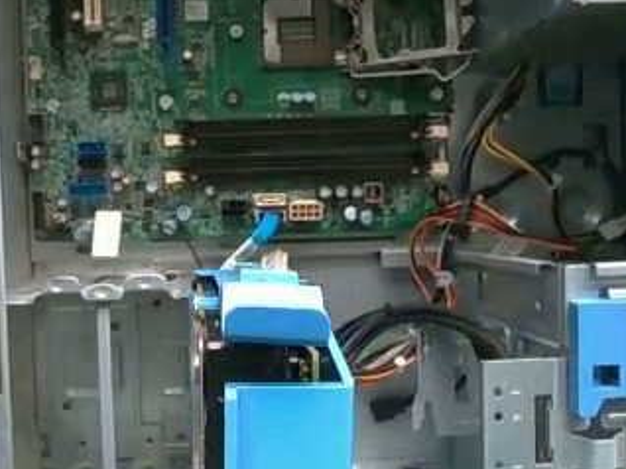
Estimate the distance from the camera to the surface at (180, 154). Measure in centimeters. 44.4
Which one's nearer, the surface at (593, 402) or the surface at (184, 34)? surface at (593, 402)
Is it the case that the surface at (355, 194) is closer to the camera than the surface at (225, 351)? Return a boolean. False
